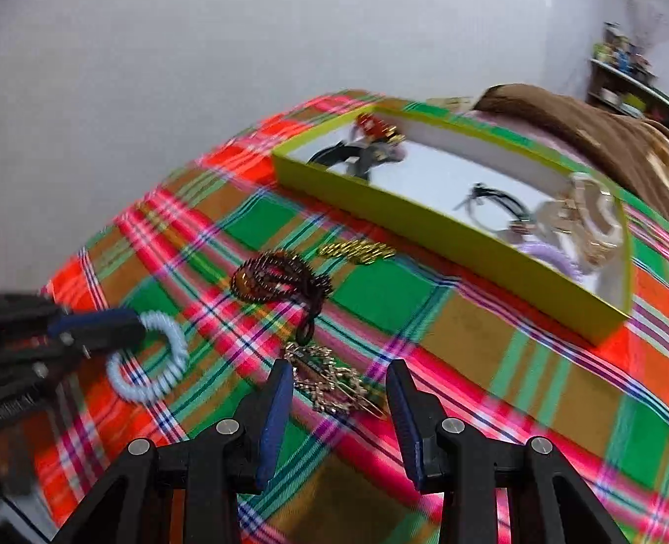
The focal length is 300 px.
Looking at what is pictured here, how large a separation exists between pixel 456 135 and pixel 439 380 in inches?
9.36

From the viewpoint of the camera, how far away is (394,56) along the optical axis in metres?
0.83

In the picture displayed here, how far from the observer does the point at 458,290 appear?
162mm

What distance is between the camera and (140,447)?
59 millimetres

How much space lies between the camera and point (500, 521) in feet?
0.27

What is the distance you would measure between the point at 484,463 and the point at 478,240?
0.12 metres

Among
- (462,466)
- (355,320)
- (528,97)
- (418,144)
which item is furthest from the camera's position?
(528,97)

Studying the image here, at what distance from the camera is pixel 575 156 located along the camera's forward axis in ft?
1.01

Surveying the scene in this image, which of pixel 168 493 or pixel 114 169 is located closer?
pixel 168 493

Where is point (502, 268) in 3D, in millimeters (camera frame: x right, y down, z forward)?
(93, -3, 151)

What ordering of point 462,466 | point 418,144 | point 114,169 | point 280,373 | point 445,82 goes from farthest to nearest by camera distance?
point 445,82 → point 114,169 → point 418,144 → point 280,373 → point 462,466

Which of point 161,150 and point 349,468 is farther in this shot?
point 161,150

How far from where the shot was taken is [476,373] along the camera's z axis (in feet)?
0.43

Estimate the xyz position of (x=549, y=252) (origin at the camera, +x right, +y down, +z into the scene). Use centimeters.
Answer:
(14.4, -1.5, 16.7)

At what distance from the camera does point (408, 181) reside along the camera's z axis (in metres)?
0.24

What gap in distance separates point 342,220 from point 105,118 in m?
0.82

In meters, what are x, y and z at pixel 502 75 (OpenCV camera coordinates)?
(0.767, -0.927, 1.024)

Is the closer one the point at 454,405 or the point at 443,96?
the point at 454,405

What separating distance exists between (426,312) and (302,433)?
88mm

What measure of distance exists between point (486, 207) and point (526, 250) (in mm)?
52

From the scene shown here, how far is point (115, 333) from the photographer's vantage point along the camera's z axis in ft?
0.42

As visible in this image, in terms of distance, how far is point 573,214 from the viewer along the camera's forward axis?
0.537ft
